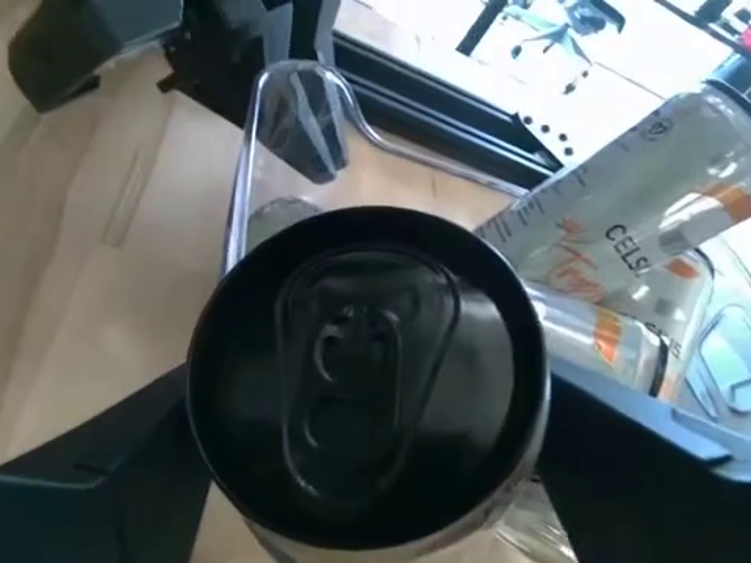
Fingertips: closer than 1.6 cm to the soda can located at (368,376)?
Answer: No
